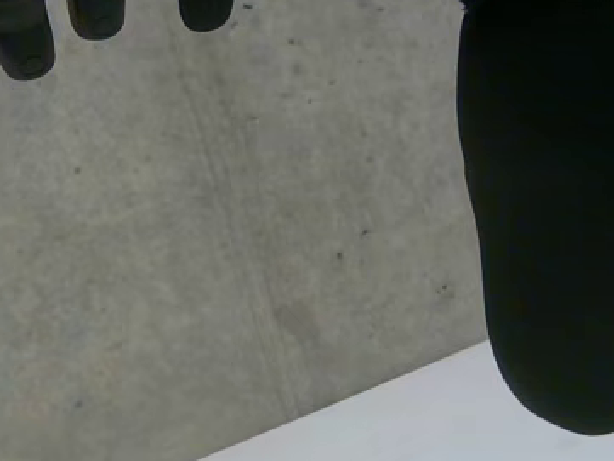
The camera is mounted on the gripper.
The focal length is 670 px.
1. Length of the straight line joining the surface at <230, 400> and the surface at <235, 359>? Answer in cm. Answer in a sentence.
In the real scene, the surface at <230, 400> and the surface at <235, 359> are separated by 4.3 centimetres, point to point.
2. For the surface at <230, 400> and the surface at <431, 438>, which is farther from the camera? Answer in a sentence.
Of the surface at <230, 400> and the surface at <431, 438>, the camera is farther from the surface at <230, 400>.
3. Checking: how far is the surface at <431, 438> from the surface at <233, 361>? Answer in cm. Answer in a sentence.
The surface at <431, 438> and the surface at <233, 361> are 21.6 centimetres apart.
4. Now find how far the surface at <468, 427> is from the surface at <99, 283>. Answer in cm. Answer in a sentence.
The surface at <99, 283> and the surface at <468, 427> are 36.4 centimetres apart.
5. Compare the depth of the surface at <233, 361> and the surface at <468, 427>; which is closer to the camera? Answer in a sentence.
Of the surface at <233, 361> and the surface at <468, 427>, the one in front from the camera's view is the surface at <468, 427>.
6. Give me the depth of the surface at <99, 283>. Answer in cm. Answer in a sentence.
The distance between the lens and the surface at <99, 283> is 63.3 centimetres.
